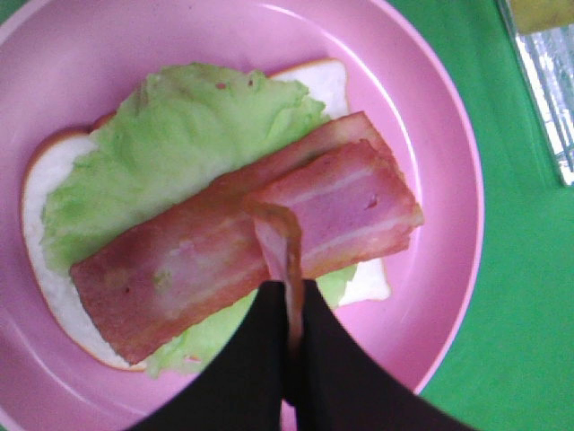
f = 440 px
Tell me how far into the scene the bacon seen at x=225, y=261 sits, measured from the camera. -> 16.0 cm
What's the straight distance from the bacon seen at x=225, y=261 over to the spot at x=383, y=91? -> 10.4 cm
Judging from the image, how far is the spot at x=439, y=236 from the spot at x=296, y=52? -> 10.8 cm
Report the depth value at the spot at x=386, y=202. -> 17.5 cm
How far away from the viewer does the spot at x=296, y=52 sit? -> 18.3 cm
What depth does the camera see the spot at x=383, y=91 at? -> 19.9 cm
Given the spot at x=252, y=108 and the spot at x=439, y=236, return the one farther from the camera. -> the spot at x=439, y=236
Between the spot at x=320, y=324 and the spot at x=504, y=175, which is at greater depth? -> the spot at x=504, y=175
